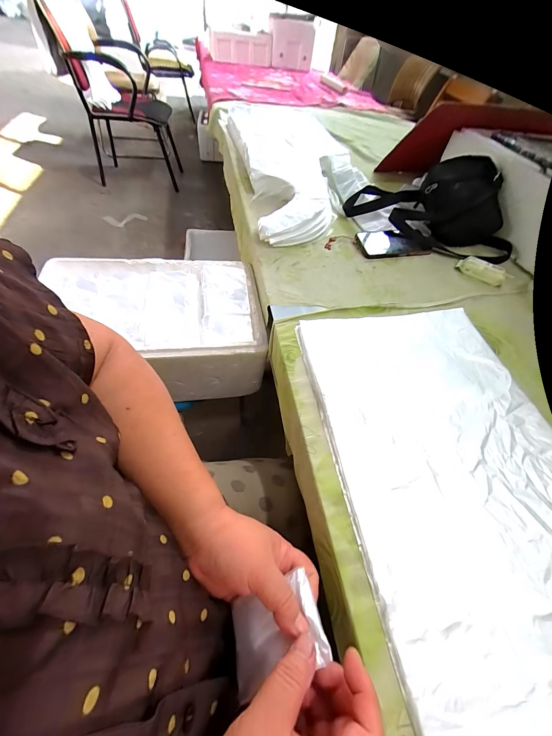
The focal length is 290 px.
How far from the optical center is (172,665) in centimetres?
18.7

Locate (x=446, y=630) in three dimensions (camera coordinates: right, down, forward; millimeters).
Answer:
(150, 230, 250)

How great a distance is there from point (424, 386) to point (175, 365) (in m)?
0.393

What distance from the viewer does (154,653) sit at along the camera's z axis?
17.4 centimetres

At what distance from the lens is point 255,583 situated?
0.229 meters

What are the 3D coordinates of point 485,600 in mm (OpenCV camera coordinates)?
(197, 218, 269)

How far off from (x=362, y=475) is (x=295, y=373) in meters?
0.159

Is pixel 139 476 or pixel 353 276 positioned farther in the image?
pixel 353 276

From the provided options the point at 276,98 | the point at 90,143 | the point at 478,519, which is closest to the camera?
the point at 478,519

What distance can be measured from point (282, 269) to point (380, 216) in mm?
292

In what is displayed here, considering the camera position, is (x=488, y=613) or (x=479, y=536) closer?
(x=488, y=613)

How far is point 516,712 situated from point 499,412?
29.1 cm

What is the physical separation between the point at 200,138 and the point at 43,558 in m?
2.937

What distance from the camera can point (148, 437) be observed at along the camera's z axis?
272mm

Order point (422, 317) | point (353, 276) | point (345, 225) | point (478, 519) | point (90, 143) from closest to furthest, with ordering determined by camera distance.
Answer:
point (478, 519) < point (422, 317) < point (353, 276) < point (345, 225) < point (90, 143)

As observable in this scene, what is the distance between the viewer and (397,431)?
35.7 cm

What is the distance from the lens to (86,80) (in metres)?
1.651

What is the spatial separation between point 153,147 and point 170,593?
109.59 inches

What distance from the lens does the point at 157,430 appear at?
0.279 m

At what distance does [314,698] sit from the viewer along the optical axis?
224 millimetres

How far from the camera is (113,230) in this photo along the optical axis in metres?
1.794

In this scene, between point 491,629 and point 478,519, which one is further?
point 478,519

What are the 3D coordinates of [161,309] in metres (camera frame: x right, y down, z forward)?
(-0.215, -0.110, 0.534)
